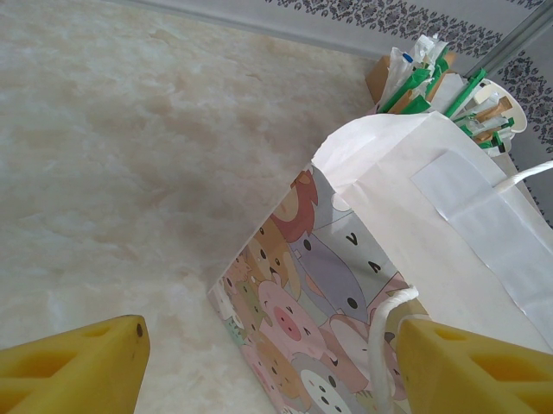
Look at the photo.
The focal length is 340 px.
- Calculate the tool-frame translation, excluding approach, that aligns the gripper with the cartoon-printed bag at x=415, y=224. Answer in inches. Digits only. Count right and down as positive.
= (4.3, 2.1)
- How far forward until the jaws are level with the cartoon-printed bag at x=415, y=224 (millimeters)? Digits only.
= 161
